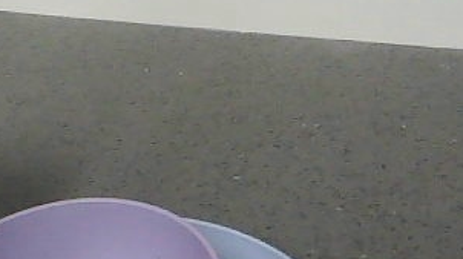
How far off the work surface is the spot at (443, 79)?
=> roughly 0 millimeters
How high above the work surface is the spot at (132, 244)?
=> roughly 41 millimeters
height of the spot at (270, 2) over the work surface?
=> roughly 27 millimeters
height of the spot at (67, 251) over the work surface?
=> roughly 37 millimeters
